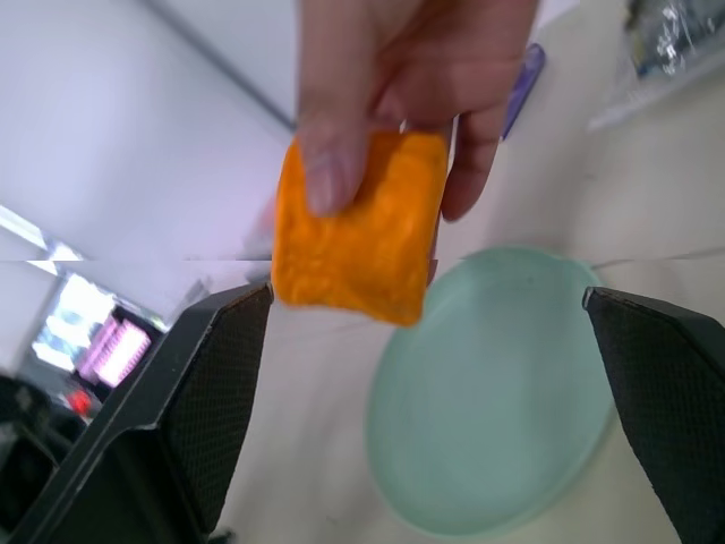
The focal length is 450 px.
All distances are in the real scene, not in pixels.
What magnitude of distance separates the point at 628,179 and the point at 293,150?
0.248 m

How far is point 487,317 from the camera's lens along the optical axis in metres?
0.308

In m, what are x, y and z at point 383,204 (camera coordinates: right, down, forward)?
(0.007, -0.018, 0.124)

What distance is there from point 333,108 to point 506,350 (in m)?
0.216

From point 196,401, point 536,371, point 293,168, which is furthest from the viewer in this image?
point 536,371

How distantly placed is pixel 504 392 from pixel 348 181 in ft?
0.651

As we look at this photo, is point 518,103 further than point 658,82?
Yes

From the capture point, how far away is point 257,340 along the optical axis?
0.093 meters

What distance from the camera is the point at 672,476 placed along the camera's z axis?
0.241 ft

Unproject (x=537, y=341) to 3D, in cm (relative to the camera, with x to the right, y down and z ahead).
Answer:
(10.7, 4.2, 26.4)

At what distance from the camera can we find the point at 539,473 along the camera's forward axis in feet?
0.718

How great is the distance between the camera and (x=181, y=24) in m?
0.975

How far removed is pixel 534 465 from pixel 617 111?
25.6cm

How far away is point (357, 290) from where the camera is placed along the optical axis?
128 millimetres

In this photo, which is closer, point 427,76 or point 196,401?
point 196,401

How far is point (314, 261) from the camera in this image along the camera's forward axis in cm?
12.8

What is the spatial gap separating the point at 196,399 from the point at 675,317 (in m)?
0.078

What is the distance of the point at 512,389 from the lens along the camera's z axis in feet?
0.858

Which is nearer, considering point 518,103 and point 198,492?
point 198,492

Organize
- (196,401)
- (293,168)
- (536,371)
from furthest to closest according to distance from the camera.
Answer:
1. (536,371)
2. (293,168)
3. (196,401)

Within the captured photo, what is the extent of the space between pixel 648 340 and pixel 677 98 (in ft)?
0.946

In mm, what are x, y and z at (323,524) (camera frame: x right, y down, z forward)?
(-25, 187, 328)

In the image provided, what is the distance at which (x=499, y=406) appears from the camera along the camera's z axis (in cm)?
26.2
